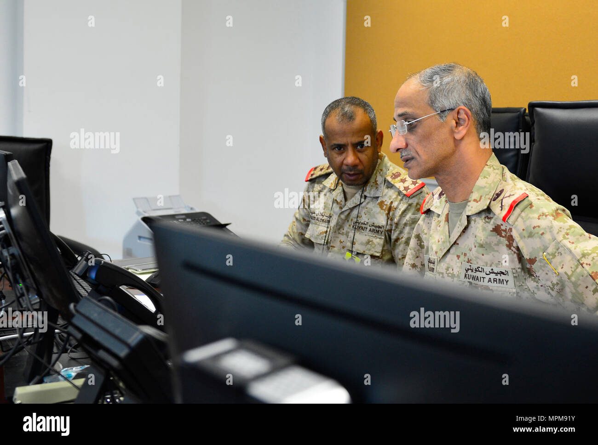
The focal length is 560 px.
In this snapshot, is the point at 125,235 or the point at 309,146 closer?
the point at 125,235

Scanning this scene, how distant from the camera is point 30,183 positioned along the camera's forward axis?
2.57 meters

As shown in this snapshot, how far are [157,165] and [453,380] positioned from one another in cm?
346

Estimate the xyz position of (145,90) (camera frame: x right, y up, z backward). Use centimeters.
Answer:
(-99, 85, -358)

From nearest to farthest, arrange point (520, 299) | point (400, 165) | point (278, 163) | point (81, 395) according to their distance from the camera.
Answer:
point (520, 299) → point (81, 395) → point (400, 165) → point (278, 163)

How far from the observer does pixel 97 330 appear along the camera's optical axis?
659 millimetres

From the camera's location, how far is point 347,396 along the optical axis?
1.64 ft

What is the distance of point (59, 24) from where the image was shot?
3271mm

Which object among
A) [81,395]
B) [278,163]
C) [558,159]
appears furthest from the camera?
[278,163]

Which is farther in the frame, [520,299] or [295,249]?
[295,249]

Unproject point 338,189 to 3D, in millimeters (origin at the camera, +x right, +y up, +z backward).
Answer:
(172, 141, -2402)

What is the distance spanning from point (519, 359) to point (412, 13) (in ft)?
11.3

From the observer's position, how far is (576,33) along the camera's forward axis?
2.58 metres

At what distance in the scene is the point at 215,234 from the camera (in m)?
0.56

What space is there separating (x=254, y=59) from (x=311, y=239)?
2.14 m

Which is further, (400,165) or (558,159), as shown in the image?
(400,165)

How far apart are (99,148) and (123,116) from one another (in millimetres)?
250

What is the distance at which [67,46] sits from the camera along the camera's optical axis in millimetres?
3305

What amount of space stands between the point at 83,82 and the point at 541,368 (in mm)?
3461

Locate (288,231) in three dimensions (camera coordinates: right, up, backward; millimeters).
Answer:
(-47, -40, -2551)

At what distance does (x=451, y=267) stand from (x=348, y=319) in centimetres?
113

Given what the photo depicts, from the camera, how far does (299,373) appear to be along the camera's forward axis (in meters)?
0.52

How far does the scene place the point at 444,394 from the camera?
0.45m
